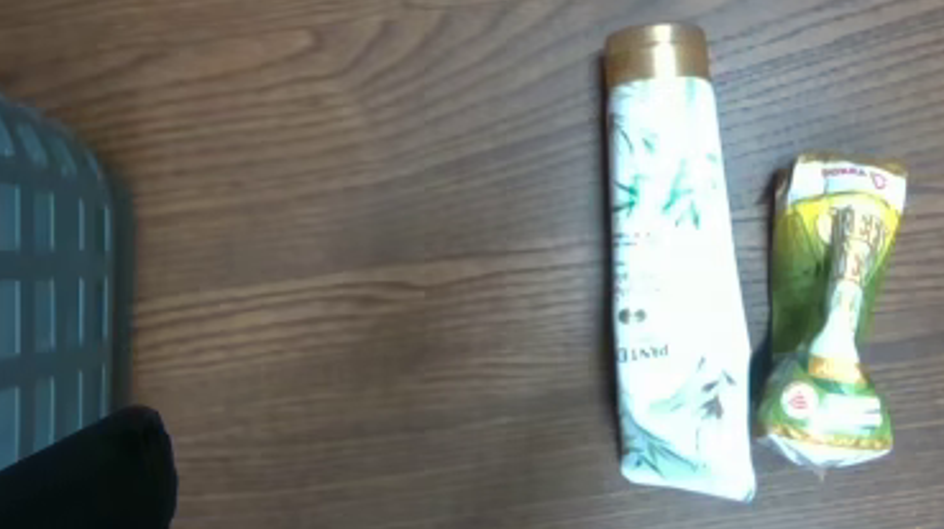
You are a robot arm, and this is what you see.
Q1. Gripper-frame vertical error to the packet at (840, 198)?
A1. down by 4.1in

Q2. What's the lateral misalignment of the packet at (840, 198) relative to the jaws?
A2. right by 4.3in

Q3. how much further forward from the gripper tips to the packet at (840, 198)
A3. about 9.9in

